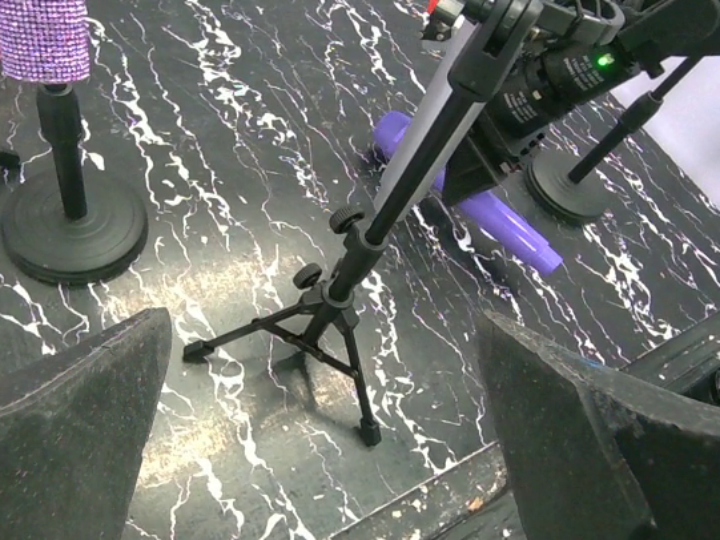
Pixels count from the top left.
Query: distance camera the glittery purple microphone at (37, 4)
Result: approximately 20.4cm
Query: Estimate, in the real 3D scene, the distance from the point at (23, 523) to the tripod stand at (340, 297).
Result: approximately 26.9cm
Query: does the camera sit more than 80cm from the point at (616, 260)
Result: no
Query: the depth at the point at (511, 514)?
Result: approximately 42.1cm
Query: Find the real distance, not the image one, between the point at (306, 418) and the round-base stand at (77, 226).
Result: approximately 23.5cm
